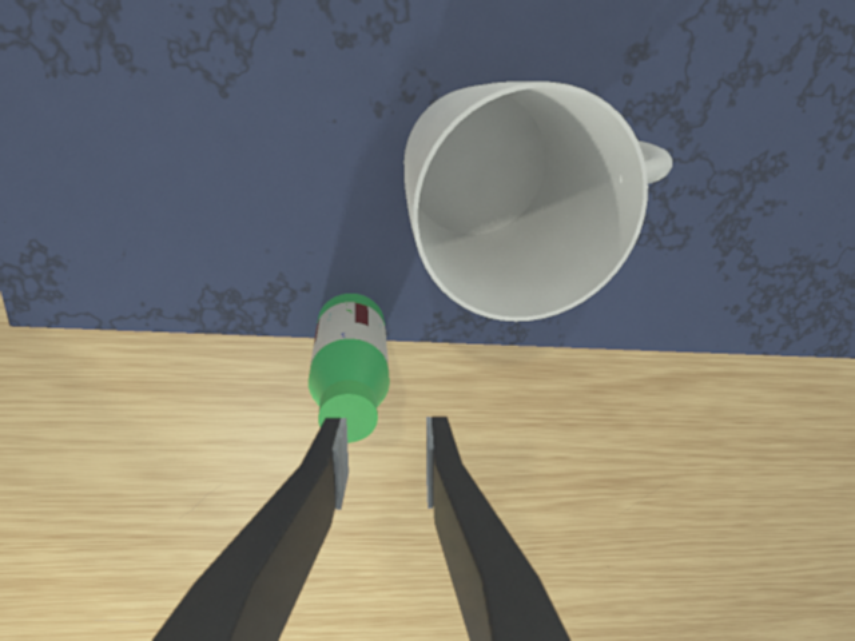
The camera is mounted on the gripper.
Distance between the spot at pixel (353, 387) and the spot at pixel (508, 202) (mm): 154
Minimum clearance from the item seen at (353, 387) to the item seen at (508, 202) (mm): 63
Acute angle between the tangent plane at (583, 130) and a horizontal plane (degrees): 88
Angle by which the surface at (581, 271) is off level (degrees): 89
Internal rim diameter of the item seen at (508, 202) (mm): 95
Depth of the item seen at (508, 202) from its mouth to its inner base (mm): 114
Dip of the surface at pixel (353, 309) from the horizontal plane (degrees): 90
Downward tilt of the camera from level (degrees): 64
